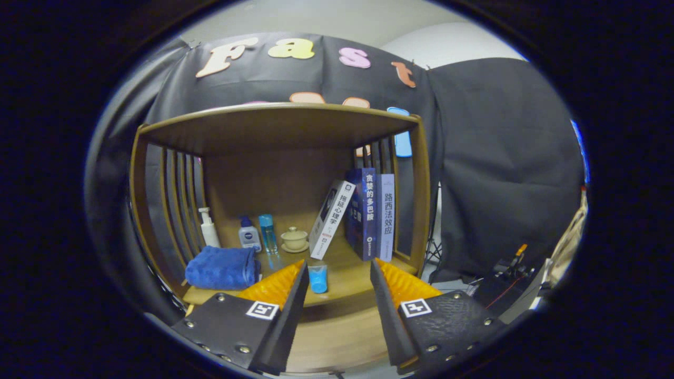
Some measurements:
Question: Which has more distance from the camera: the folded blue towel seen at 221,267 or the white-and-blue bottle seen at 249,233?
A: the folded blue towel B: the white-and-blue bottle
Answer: B

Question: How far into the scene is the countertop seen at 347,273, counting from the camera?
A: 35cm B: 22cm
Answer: A

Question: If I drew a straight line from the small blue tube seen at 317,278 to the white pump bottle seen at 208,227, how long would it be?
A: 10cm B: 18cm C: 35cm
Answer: C

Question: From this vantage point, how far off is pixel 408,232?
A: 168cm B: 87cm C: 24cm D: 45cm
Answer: B

